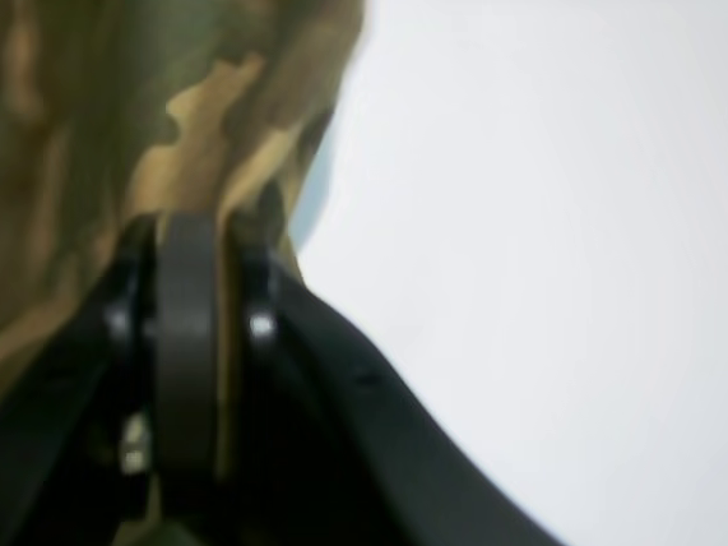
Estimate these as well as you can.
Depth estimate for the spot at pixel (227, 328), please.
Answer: Relative to the camera, the spot at pixel (227, 328) sits at a depth of 9.4 cm.
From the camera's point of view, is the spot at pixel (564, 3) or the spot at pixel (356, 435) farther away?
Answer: Of the spot at pixel (356, 435) and the spot at pixel (564, 3), the one farther from the camera is the spot at pixel (564, 3).
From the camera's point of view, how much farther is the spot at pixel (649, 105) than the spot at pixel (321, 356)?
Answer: The distance from the camera to the spot at pixel (649, 105) minus the distance to the spot at pixel (321, 356) comes out to 13.7 cm.
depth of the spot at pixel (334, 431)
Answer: From the viewpoint of this photo, the spot at pixel (334, 431) is 7.4 cm away.
